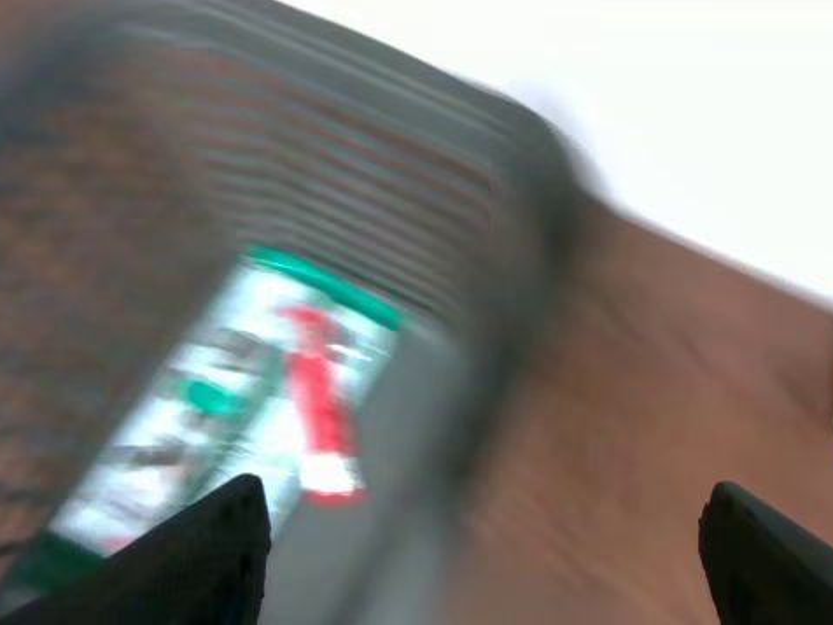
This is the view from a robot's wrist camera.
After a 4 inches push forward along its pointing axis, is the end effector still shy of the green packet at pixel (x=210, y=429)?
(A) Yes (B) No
A
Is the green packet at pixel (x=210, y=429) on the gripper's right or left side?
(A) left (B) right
A
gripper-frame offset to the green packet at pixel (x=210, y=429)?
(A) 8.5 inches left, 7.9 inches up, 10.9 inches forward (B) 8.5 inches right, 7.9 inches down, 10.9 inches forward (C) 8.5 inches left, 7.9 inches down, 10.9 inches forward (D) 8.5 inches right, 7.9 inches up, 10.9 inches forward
C
